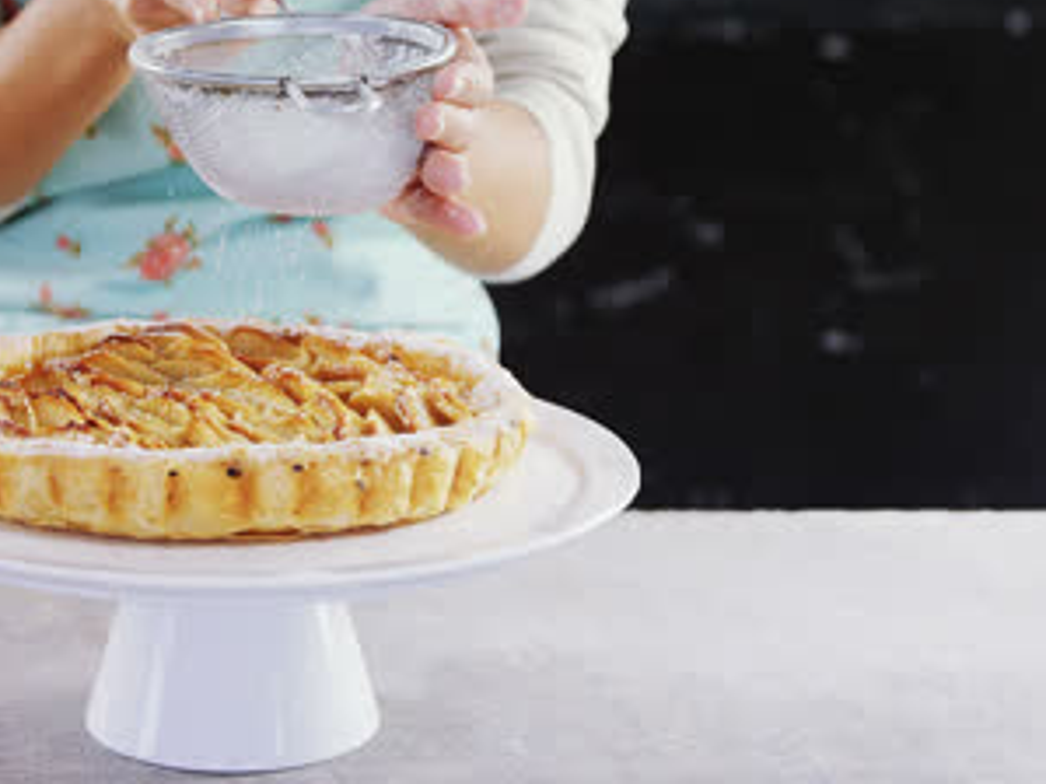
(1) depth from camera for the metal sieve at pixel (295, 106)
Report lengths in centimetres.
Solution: around 130.3 cm
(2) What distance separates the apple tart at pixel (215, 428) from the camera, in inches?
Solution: around 51.7 in
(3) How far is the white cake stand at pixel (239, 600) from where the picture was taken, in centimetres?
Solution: around 120.7 cm
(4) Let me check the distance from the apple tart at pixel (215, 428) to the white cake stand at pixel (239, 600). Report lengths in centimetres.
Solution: around 12.3 cm
